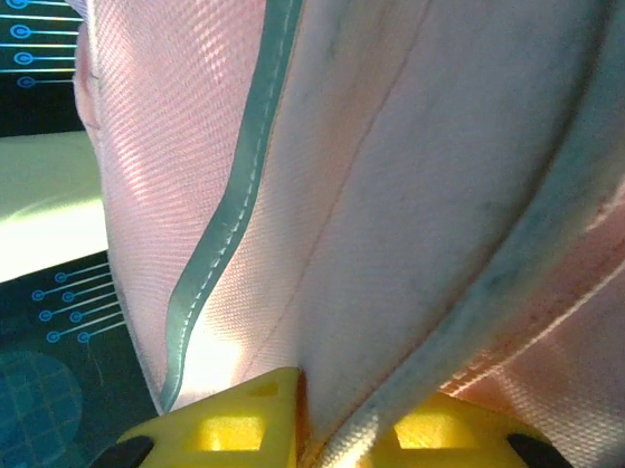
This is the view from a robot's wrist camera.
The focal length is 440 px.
the point at (589, 331) distance from viewpoint: 7.1 centimeters
camera range to the point at (103, 326): 74.3 centimeters
real distance the point at (589, 331) to the point at (292, 266): 6.7 centimeters
greater camera distance (the point at (16, 99), the point at (275, 163)): The point at (16, 99)
farther of the point at (78, 247) and the point at (237, 76): The point at (78, 247)
